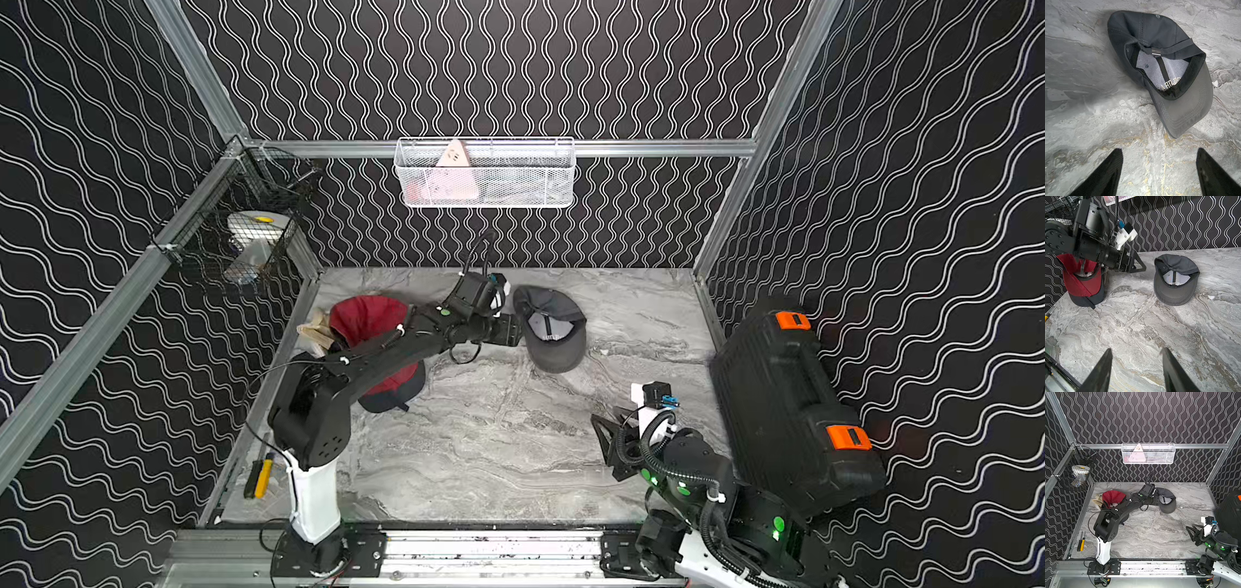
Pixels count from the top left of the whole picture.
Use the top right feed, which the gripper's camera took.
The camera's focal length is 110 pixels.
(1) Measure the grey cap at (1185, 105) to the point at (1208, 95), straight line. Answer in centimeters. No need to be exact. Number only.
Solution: 6
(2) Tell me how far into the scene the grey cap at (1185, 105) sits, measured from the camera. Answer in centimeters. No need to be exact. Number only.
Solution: 23
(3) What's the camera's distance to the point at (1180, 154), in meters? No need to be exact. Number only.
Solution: 0.23
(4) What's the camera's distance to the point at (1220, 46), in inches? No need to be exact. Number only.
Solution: 12
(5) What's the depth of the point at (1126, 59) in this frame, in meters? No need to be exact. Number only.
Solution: 0.20
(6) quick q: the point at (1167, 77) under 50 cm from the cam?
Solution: Yes
